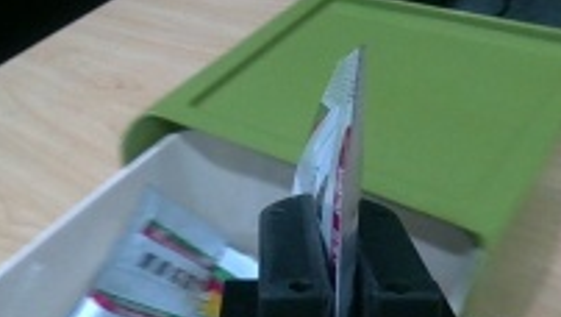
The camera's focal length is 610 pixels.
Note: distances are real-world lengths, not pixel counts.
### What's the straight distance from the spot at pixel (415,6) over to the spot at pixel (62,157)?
Roughly 28.5 cm

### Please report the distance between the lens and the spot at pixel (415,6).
Roughly 27.8 cm

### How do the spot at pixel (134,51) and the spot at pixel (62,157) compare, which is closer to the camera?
The spot at pixel (62,157)

